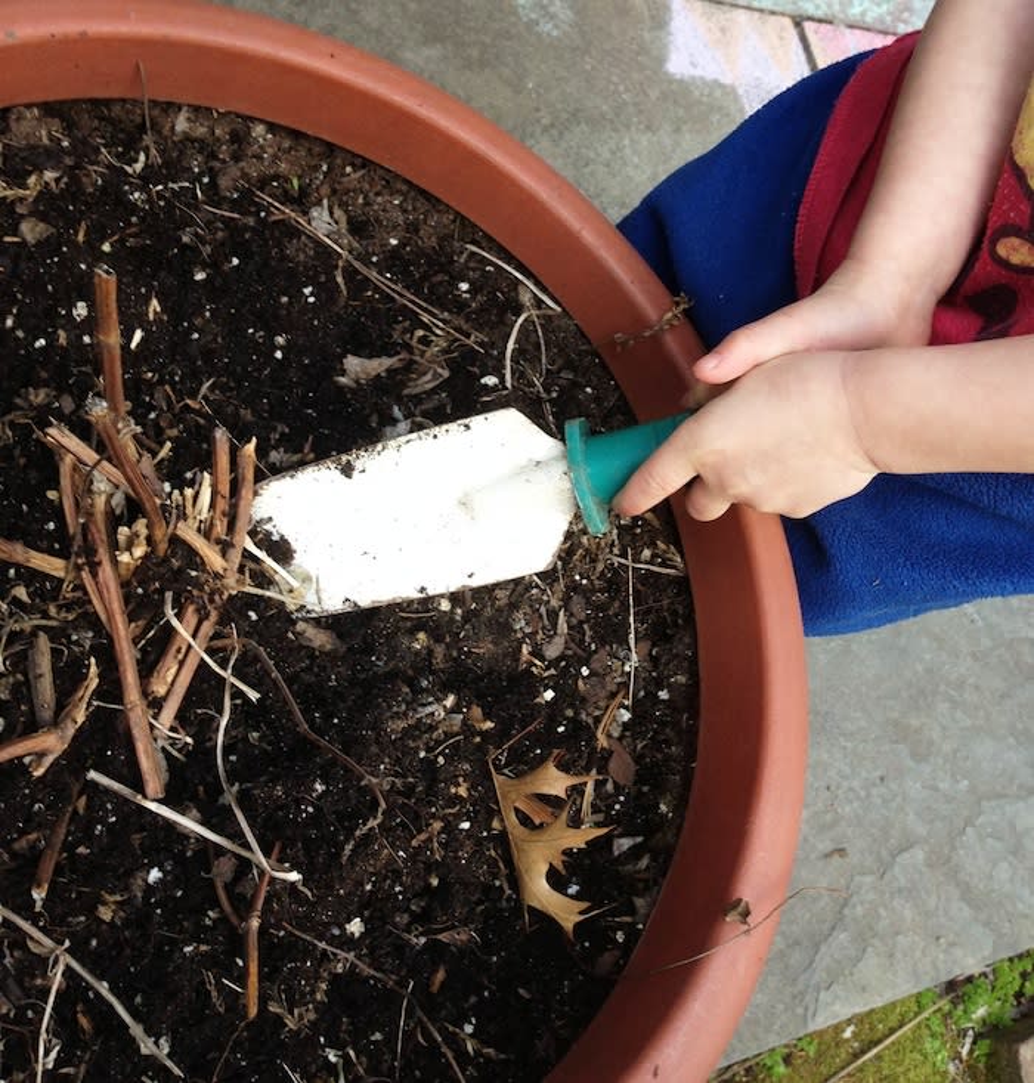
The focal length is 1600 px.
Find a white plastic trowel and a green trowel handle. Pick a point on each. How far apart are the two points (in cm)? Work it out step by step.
White plastic trowel: at (443, 508), depth ~ 72.1 cm
Green trowel handle: at (609, 463), depth ~ 69.6 cm
Offset across the image ~ 7.6 cm
Depth offset = 72.1 - 69.6 = 2.5 cm
Distance = sqrt(offset across the image**2 + depth offset**2) = sqrt(7.6**2 + 2.5**2) = 8.0 cm
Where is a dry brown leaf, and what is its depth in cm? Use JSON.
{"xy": [544, 838], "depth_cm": 69.9}
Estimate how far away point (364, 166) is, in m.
0.738
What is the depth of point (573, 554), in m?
0.738
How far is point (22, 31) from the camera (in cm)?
64.8
